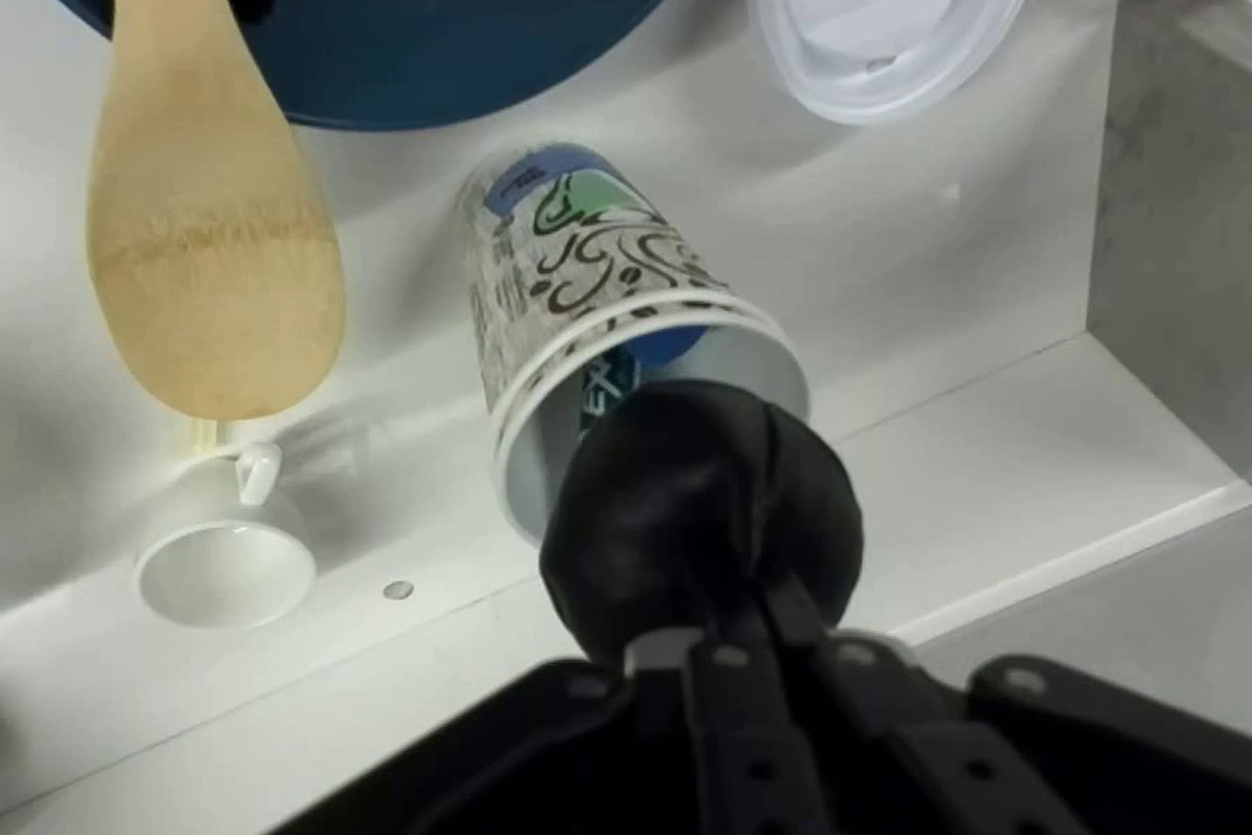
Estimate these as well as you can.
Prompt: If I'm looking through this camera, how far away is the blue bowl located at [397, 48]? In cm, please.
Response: ~25.2 cm

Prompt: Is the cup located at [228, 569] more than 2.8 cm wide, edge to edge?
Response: Yes

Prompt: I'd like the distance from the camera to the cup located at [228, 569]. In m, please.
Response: ~0.392 m

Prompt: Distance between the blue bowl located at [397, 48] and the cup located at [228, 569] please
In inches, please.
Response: ~8.5 in

